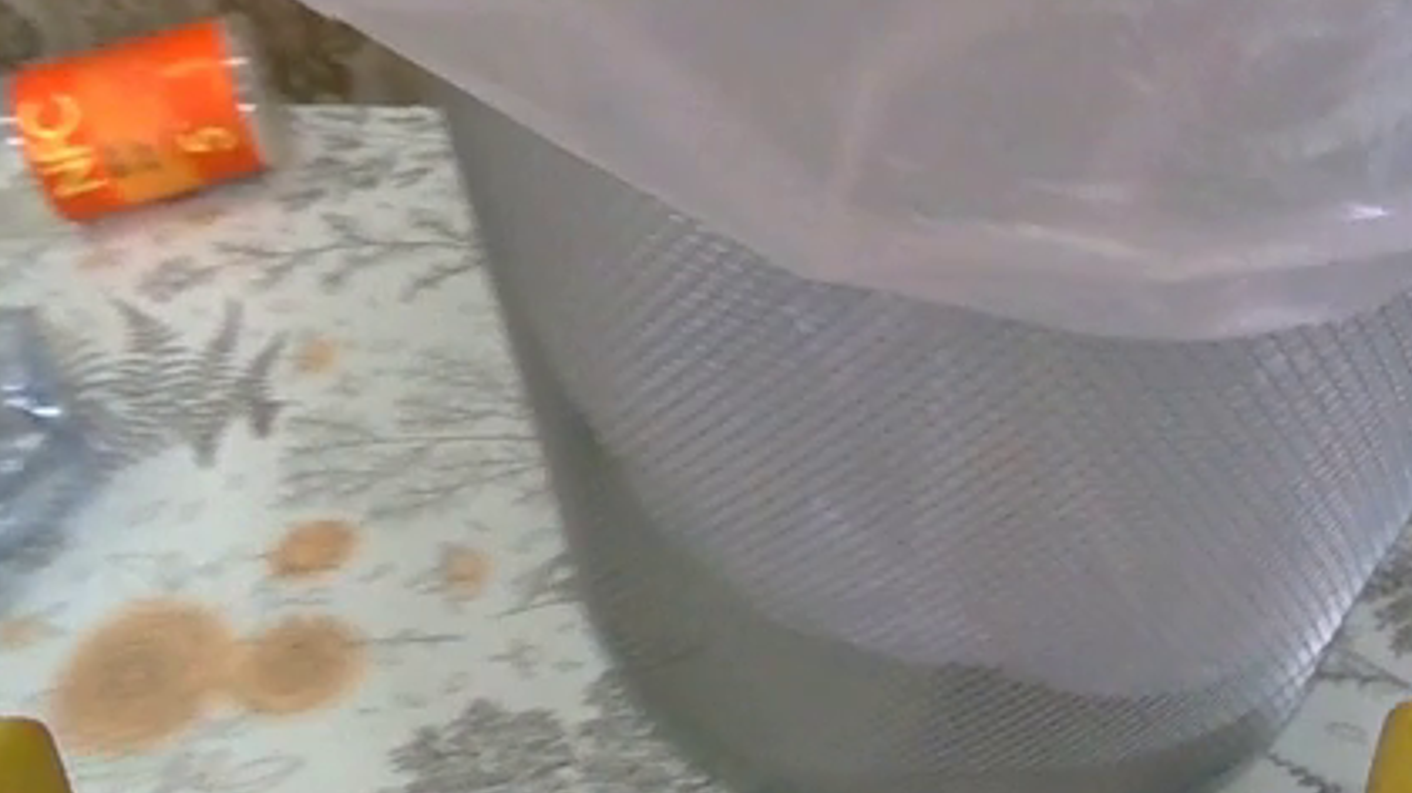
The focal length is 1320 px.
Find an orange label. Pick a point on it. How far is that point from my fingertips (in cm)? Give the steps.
Where the fingertips would meet: at (722, 777), depth ≈ 9.3 cm
Orange label: at (126, 126), depth ≈ 46.4 cm
Ahead = object depth - fingertip depth = 46.4 - 9.3 = 37.1 cm
Right of the fingertips ≈ -20.7 cm
Down from the fingertips ≈ -9.0 cm
Distance = √(ahead² + right² + down²) = √(37.1² + (-20.7)² + (-9.0)²) = 43.4 cm
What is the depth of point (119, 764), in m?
0.328
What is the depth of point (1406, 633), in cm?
34.2
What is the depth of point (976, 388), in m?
0.177
